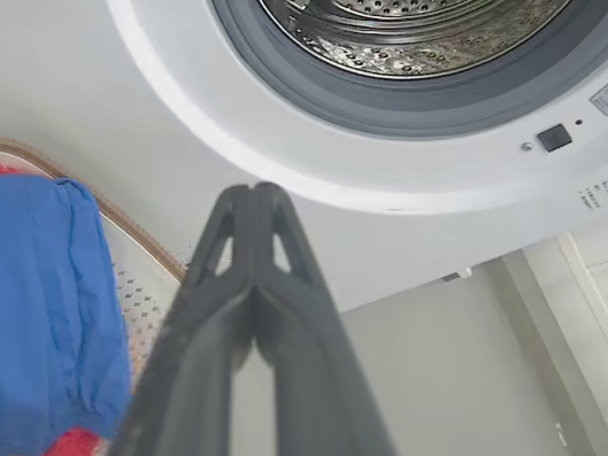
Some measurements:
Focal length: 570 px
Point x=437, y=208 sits 22.0 inches from the camera.
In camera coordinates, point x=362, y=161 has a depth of 21.5 inches.
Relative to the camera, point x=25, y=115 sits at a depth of 20.9 inches.
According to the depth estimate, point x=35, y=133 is 21.5 inches from the camera.
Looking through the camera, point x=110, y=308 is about 19.5 inches away.
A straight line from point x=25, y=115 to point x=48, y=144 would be 1.5 inches long.
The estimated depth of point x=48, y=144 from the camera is 21.8 inches.
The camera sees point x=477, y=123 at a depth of 19.9 inches.
